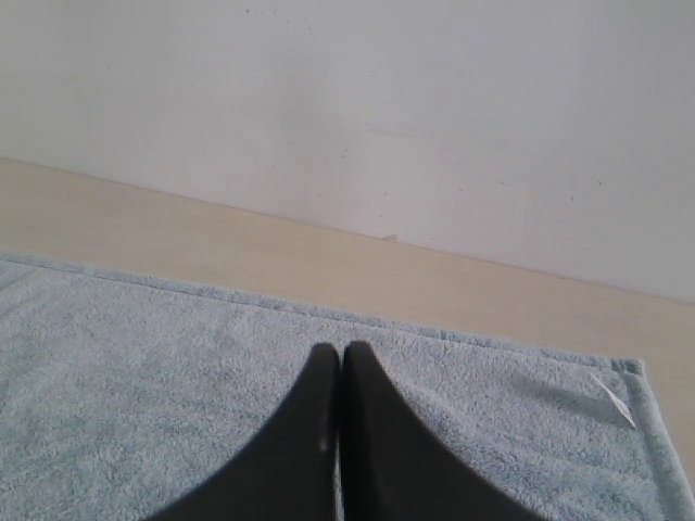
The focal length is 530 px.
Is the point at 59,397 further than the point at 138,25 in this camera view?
No

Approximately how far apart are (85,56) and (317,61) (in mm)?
381

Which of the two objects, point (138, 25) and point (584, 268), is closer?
point (584, 268)

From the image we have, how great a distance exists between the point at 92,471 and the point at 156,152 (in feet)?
1.852

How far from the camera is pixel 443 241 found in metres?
0.702

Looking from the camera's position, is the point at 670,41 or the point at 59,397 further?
the point at 670,41

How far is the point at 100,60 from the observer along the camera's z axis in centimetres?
79.6

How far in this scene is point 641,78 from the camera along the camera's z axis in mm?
540

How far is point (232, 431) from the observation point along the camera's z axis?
0.397m

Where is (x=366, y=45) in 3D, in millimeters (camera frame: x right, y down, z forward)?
(24, -229, 635)

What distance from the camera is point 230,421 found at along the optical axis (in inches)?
15.93

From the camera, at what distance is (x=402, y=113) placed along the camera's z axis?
25.65 inches

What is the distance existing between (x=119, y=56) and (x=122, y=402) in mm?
551

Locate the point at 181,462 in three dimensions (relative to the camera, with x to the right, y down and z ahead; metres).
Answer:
(-0.112, 0.153, 0.368)

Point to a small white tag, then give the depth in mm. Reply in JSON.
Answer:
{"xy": [616, 401], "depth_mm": 447}

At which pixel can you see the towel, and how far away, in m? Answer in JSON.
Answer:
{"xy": [142, 380], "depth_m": 0.444}

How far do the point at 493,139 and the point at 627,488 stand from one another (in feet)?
1.257

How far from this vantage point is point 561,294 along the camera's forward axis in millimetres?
618

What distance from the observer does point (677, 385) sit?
472 millimetres
